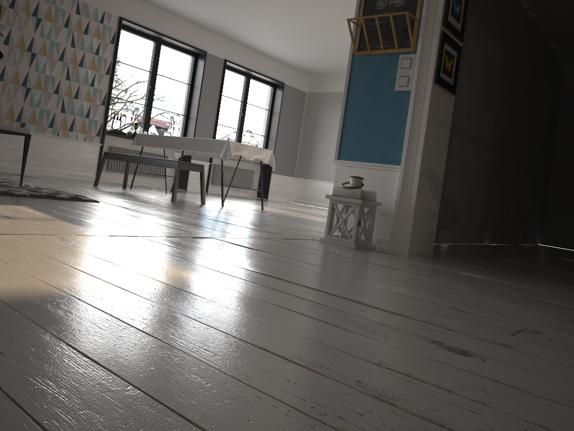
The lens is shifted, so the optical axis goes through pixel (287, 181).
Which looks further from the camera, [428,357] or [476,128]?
[476,128]

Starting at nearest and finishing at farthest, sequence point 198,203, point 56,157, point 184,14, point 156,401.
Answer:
point 156,401
point 198,203
point 56,157
point 184,14

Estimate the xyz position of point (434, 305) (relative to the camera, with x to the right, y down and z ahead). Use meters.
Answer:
(0.52, 0.43, 1.74)

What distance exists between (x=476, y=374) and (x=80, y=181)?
6.86m

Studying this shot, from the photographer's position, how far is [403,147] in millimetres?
3399

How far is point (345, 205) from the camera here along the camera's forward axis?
335cm

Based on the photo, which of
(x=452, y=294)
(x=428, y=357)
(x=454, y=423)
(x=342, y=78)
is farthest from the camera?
(x=342, y=78)

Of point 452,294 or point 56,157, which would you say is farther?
point 56,157

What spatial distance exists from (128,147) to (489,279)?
707 centimetres

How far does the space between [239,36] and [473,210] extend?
5.64 metres

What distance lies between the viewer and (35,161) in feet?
23.2

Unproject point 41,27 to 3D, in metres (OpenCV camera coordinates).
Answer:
(-3.45, -2.16, 6.95)

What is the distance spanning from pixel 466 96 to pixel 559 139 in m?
4.25

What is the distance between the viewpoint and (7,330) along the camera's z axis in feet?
2.99

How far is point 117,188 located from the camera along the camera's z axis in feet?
21.8

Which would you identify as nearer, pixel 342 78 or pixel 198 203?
pixel 198 203

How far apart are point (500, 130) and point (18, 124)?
6.35 m

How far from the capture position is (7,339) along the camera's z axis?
2.84ft

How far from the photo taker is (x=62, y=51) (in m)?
7.22

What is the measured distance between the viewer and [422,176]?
11.1 ft

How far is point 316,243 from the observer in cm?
322

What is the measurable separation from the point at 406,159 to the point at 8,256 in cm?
252

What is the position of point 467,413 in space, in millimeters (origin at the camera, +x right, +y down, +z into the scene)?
(303, 390, 834)
